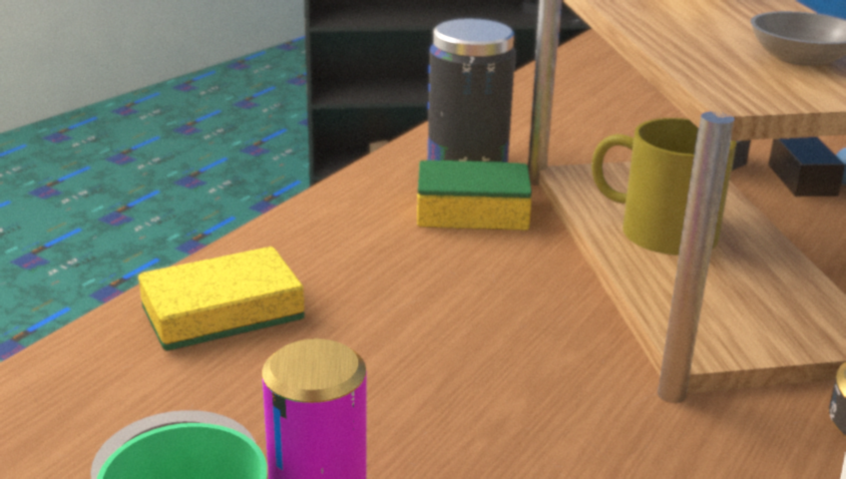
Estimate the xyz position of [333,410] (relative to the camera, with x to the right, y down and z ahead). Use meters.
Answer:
(-0.044, 0.085, 0.523)

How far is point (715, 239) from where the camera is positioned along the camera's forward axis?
0.90m

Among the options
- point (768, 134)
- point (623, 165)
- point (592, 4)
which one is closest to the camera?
point (768, 134)

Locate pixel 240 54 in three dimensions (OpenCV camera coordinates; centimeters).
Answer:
(-58.8, -59.8, 341.1)

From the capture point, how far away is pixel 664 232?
2.907ft

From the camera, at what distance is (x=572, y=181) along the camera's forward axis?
1.02m

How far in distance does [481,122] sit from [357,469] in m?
0.52

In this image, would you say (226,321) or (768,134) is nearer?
(768,134)

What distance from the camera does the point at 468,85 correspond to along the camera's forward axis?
98.8 centimetres

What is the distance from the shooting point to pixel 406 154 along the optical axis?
110.9 centimetres

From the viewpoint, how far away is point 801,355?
76.5 centimetres

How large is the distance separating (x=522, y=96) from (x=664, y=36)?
482mm

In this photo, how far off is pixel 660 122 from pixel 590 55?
0.51 metres

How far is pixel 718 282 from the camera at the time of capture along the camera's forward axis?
85.4 cm

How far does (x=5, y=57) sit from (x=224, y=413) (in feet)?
7.64

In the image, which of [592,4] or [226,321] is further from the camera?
[592,4]

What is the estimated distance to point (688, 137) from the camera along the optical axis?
926 mm
